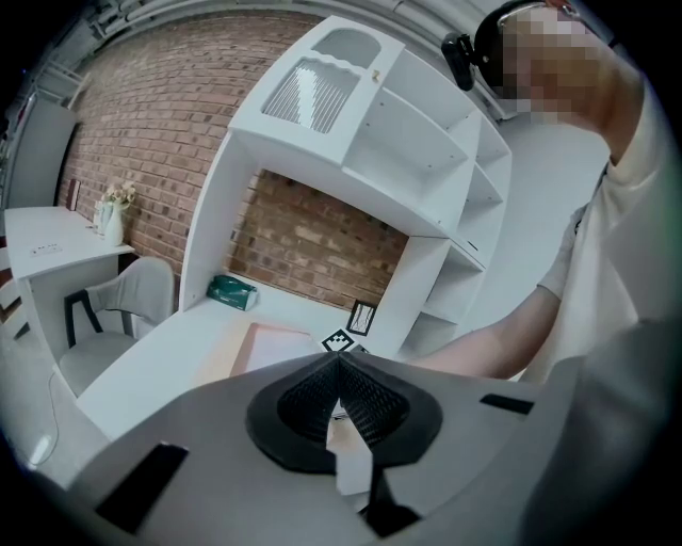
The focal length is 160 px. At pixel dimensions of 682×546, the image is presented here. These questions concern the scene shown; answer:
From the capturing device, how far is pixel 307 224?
0.66m

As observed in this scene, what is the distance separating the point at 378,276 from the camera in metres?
0.79

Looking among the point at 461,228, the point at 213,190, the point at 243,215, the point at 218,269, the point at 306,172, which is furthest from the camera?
the point at 461,228

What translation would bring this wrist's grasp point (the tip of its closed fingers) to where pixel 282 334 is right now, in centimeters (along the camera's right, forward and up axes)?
(-17.6, 34.9, -13.0)

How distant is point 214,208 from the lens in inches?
14.32

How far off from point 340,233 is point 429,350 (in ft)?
2.26

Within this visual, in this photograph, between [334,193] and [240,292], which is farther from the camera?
[334,193]

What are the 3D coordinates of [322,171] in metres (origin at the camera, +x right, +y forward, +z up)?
(-0.043, 0.393, 0.281)

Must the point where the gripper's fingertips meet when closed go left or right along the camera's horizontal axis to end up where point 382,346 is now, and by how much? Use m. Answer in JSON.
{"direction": "right", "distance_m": 0.171}

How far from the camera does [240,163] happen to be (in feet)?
1.25

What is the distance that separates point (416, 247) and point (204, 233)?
28.75 inches

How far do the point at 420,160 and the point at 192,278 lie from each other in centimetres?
94.3

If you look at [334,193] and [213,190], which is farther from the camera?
[334,193]

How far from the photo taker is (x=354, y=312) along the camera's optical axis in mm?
708

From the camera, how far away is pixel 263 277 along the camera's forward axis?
0.68m

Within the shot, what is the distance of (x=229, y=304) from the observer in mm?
492

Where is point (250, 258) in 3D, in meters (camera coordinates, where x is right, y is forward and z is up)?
(-0.380, 0.648, 0.068)

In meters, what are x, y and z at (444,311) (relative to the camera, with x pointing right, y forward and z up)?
(0.502, 0.667, -0.178)

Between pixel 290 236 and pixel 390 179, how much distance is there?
1.610 ft

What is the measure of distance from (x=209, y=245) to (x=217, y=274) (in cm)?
16.5

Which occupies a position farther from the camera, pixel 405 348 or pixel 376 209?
pixel 405 348

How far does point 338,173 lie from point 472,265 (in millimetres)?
606

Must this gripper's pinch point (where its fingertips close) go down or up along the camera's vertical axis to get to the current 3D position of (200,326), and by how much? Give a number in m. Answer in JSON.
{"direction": "down", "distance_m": 0.091}

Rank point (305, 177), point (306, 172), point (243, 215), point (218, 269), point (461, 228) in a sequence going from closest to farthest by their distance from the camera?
point (306, 172)
point (305, 177)
point (218, 269)
point (243, 215)
point (461, 228)

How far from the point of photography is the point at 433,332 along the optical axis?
681mm

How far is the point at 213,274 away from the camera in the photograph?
0.50 meters

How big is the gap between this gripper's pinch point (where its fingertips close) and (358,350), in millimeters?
206
